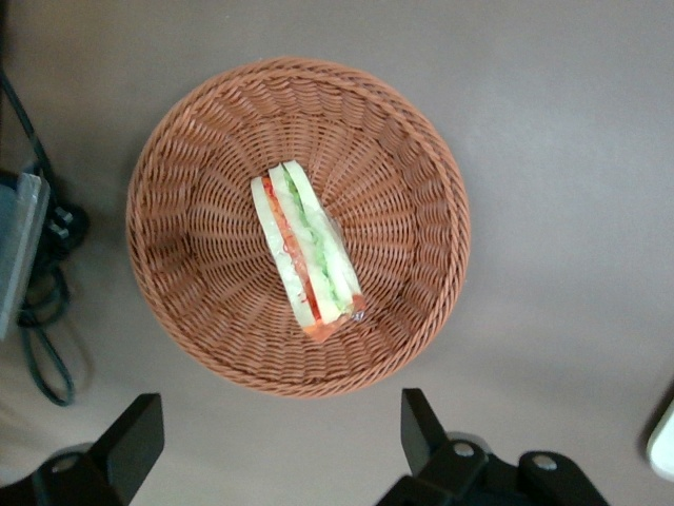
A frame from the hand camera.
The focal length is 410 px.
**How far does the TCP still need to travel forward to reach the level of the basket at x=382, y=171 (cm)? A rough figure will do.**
approx. 22 cm

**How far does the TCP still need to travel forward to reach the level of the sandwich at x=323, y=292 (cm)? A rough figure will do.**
approx. 13 cm

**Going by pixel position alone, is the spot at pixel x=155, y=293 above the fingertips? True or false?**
true

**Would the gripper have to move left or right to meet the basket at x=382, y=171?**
right

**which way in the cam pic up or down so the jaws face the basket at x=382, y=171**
up

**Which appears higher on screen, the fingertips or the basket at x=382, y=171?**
the basket at x=382, y=171

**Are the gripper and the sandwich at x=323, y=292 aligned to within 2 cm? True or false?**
true

